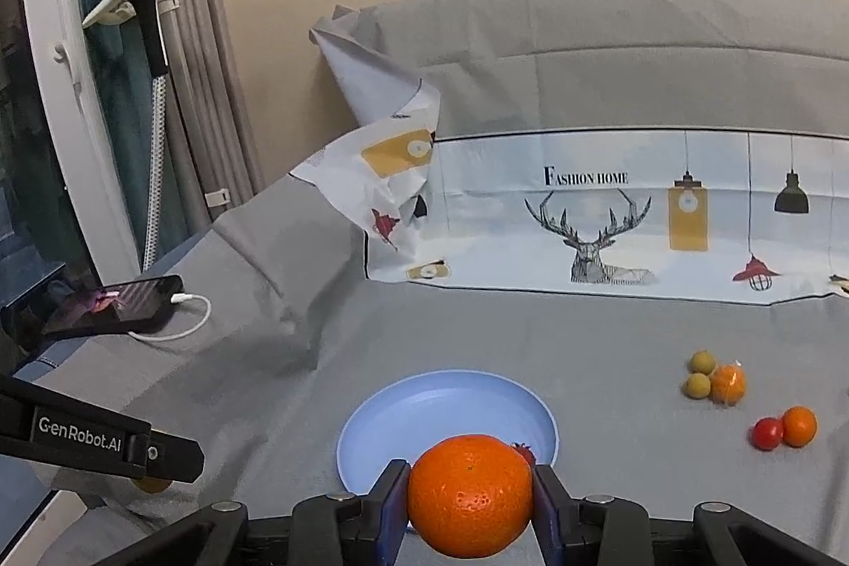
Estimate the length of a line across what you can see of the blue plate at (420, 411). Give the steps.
Physical span ≈ 19.6 cm
Edge pixels: (337, 442), (548, 409)
Span in the image = √((548 - 337)² + (442 - 409)²) = 214 px
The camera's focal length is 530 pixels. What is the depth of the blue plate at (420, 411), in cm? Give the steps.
Depth = focal length × physical span / span in the image = 530 × 19.6 / 214 = 48.5 cm
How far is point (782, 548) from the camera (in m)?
0.072
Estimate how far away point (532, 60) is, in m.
0.689
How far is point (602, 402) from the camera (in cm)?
51.4
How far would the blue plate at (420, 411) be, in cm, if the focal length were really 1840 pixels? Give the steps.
Depth = focal length × physical span / span in the image = 1840 × 19.6 / 214 = 168.5 cm
